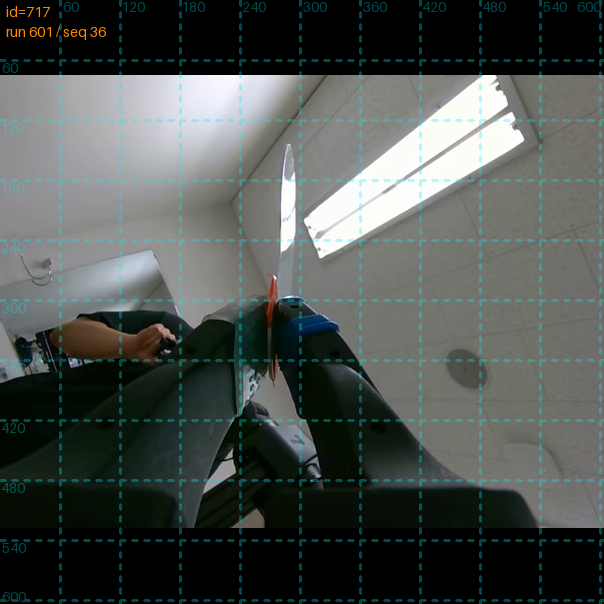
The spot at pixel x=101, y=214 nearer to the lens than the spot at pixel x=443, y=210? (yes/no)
no
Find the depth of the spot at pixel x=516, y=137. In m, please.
approximately 1.1 meters
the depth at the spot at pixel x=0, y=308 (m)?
approximately 2.0 meters
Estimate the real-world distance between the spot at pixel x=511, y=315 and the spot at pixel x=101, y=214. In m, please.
approximately 2.1 meters
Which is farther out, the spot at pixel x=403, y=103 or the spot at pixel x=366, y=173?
the spot at pixel x=366, y=173
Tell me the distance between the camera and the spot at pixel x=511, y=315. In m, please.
approximately 1.3 meters
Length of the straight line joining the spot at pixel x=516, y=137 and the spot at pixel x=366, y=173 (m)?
approximately 0.6 meters
